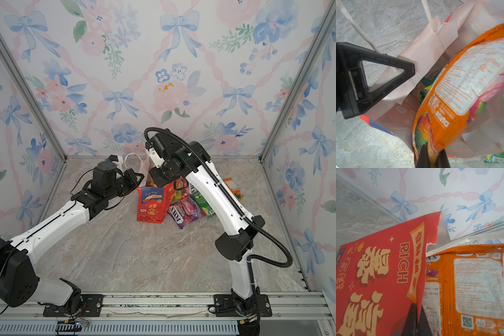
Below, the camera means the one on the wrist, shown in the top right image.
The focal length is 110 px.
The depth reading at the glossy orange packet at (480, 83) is 6.6 cm.
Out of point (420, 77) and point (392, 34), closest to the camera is point (420, 77).
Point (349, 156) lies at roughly 40.1 cm from the camera.
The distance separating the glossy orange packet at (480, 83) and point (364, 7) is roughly 55.4 cm.
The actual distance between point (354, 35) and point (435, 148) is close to 51.2 cm.
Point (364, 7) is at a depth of 47.5 cm.
